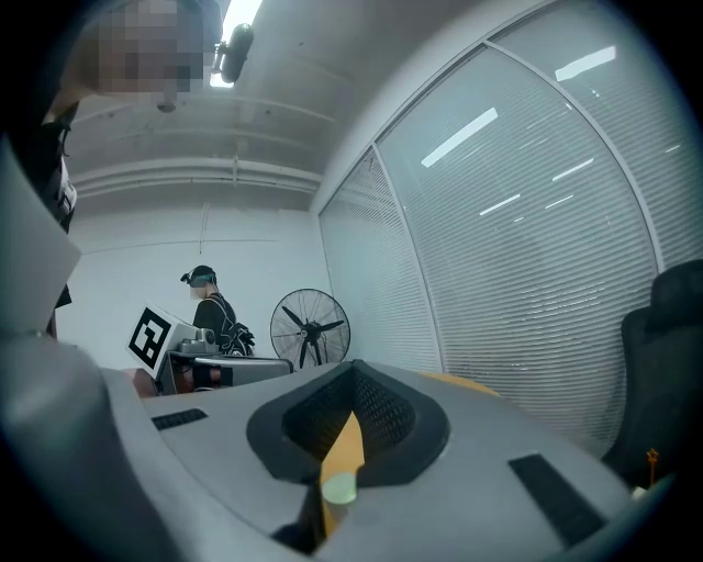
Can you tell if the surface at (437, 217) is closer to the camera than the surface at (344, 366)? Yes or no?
No.
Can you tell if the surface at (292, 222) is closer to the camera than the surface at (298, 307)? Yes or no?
No.
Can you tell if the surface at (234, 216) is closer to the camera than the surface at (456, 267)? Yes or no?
No.
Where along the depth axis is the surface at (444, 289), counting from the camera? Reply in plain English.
The estimated depth of the surface at (444, 289) from the camera is 80.8 centimeters.
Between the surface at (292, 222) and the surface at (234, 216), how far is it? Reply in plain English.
Going straight from the surface at (234, 216) to the surface at (292, 222) covers 71.9 centimeters.
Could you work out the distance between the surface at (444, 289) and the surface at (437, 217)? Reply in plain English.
distance from the surface at (444, 289) to the surface at (437, 217) is roughly 38.0 centimeters
